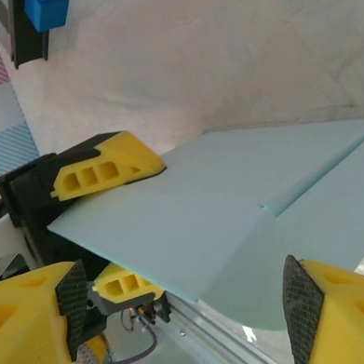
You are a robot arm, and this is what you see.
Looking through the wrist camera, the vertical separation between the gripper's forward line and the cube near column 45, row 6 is 3.4 cm up.
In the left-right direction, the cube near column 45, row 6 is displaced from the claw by 13.7 cm to the left.
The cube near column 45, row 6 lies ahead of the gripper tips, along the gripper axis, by 32.0 cm.
